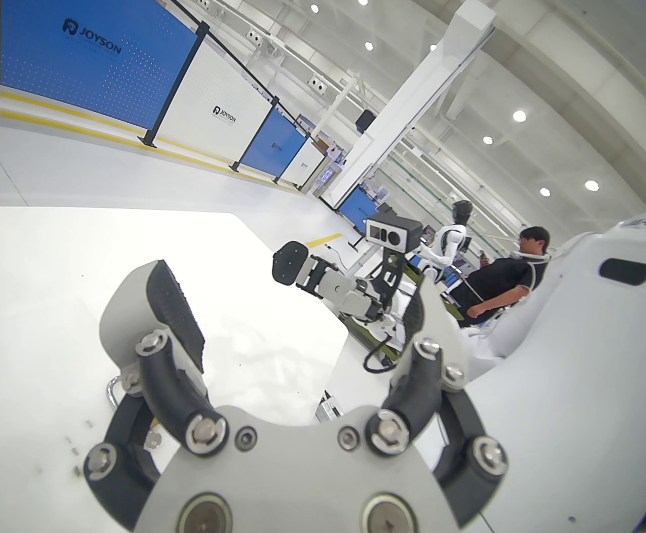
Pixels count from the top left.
What is the distance between the camera and pixel (103, 389)? Answer in feet. A rough figure will do.
1
Along the viewing direction, how far away is pixel (202, 45)? Answer in feet. A rough figure will do.
6
Given pixel (295, 215) and pixel (293, 184), return the one closer to the camera.
pixel (295, 215)
Let me know the depth of pixel (391, 199). Answer in feet. A rough figure will do.
22
